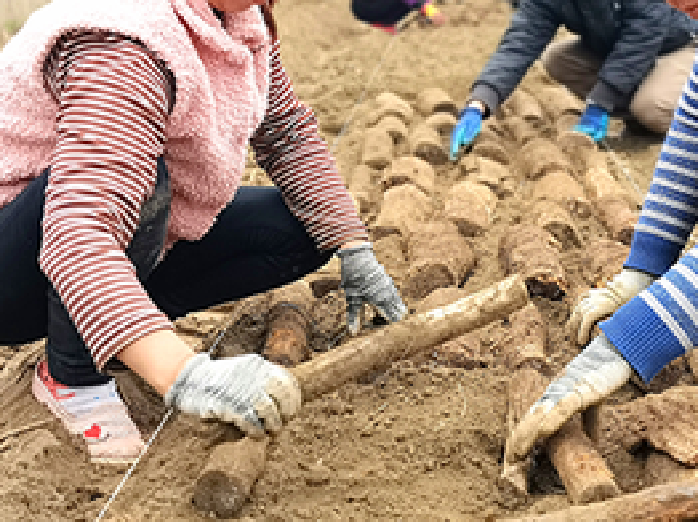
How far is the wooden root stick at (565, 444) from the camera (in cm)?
215.6
